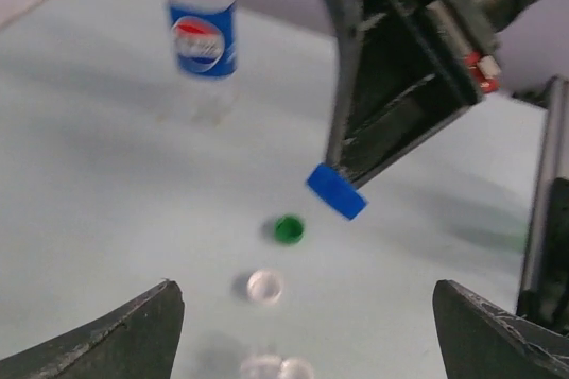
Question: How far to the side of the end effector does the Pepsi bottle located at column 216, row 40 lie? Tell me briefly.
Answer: Estimate: 0.089 metres left.

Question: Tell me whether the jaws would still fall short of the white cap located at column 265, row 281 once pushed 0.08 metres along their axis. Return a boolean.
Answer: true

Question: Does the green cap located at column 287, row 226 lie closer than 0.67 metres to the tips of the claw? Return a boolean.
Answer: true

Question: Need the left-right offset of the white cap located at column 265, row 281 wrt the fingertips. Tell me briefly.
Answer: For the white cap located at column 265, row 281: 0.038 metres left.

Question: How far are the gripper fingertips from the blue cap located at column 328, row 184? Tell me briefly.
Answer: Around 0.079 metres, I'd say.

